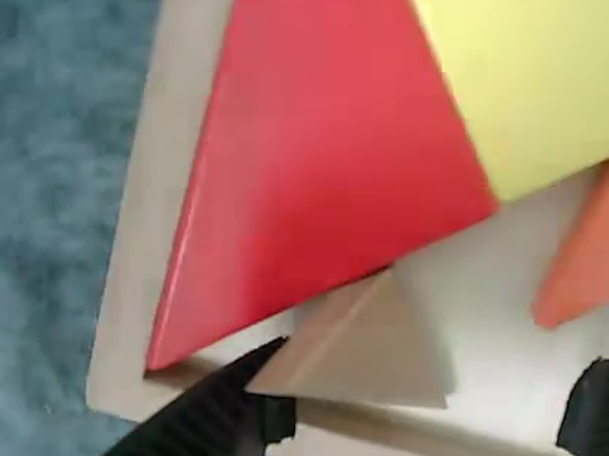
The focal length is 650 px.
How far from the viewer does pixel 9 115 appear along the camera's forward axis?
0.114 m

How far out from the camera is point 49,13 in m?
0.108

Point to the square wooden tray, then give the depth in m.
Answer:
(161, 186), 0.108 m

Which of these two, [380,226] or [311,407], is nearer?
[380,226]

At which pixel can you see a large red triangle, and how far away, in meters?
(314, 156), 0.104 meters

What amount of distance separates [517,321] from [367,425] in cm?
3.6

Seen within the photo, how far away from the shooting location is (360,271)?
110 millimetres

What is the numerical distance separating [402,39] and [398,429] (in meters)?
0.076

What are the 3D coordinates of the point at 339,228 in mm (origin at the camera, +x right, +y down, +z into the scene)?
(6, 0, 108)

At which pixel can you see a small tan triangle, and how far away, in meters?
[363, 344], 0.103 meters

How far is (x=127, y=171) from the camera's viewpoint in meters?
0.117

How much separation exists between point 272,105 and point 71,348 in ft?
0.218

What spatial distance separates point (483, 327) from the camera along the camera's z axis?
0.120 meters

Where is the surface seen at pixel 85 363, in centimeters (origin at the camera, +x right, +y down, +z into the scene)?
(-4.4, 2.7, 13.2)

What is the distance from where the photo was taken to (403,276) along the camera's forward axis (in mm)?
118

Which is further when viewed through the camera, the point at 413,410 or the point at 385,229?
the point at 413,410

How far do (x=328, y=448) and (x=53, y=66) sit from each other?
86 millimetres

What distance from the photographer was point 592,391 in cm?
11.0

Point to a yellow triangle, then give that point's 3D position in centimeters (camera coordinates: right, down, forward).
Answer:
(572,28), at (3.9, -2.9, 9.4)

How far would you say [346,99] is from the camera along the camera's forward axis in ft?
0.329
